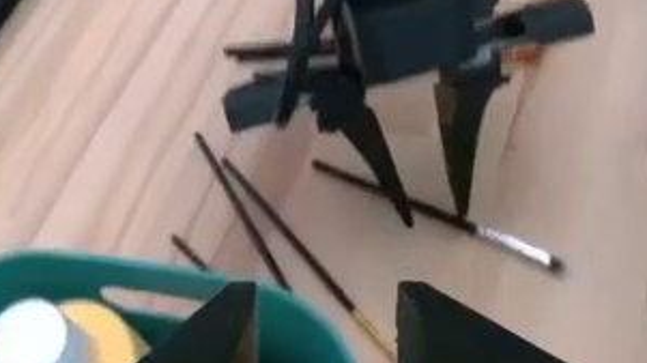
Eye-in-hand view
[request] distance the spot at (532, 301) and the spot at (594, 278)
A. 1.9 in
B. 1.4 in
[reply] B
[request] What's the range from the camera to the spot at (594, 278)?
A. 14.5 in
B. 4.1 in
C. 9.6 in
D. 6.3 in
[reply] A
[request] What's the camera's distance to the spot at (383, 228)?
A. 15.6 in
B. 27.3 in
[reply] A
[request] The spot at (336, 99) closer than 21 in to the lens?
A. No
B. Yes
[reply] B
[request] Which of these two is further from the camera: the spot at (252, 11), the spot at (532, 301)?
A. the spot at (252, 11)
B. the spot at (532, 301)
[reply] A
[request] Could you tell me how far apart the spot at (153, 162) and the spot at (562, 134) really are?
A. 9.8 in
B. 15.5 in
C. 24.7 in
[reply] A
